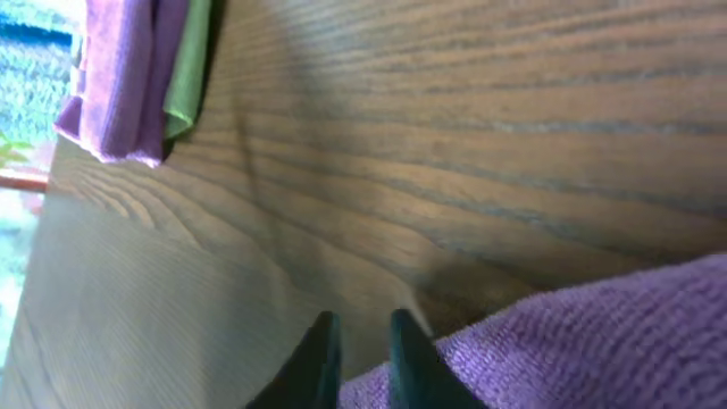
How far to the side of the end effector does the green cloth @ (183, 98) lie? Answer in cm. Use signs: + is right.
-11.3
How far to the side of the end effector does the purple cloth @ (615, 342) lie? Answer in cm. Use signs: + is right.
4.6
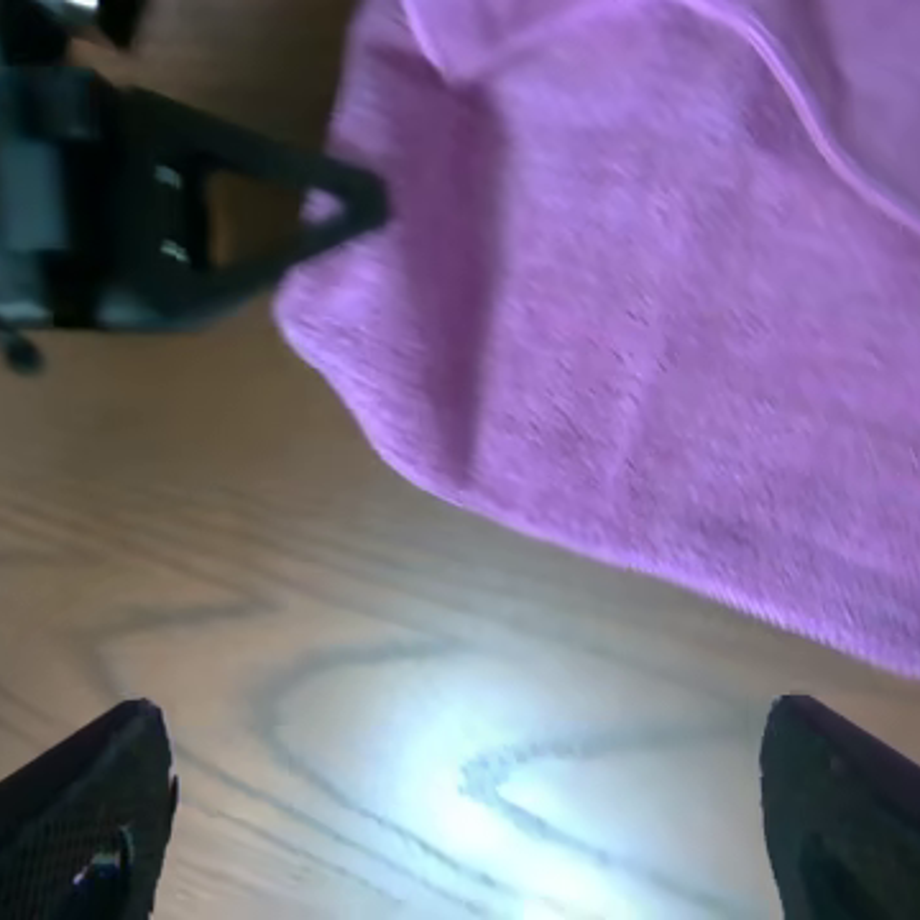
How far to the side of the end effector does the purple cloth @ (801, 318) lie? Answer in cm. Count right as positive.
10.6
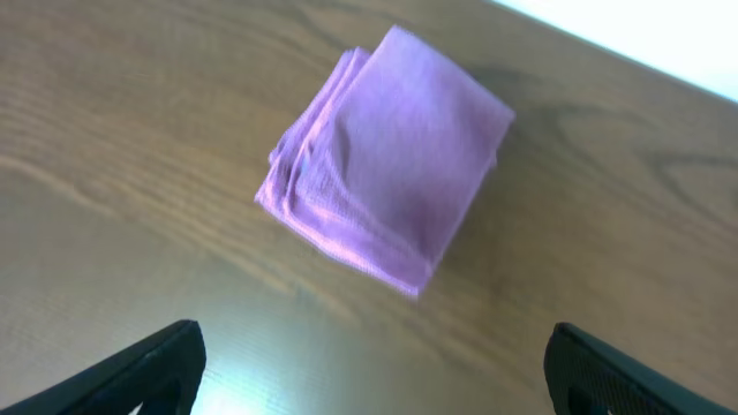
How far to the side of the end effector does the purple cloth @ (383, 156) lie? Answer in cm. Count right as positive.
0.9
